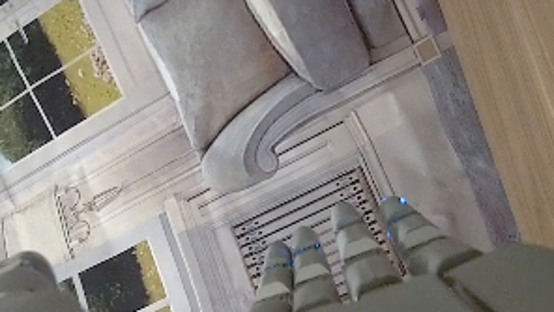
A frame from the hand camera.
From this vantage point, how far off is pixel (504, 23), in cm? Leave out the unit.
39.5
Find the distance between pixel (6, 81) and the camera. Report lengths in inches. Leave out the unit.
24.2
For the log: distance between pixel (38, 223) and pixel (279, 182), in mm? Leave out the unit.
382
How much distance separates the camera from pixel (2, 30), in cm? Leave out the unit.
61.1
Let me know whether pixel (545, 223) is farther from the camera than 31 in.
No
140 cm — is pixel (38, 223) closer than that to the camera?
Yes
